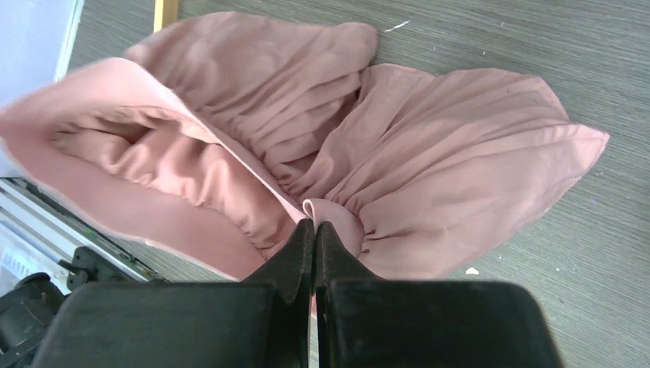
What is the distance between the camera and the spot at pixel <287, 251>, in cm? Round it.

10 centimetres.

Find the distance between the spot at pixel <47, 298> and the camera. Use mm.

344 millimetres.

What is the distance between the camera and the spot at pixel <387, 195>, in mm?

244 millimetres.

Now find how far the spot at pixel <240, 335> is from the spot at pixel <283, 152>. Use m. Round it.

0.26 metres.

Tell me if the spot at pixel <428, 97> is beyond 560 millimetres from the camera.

No.

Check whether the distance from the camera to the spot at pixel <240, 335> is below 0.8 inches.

No.

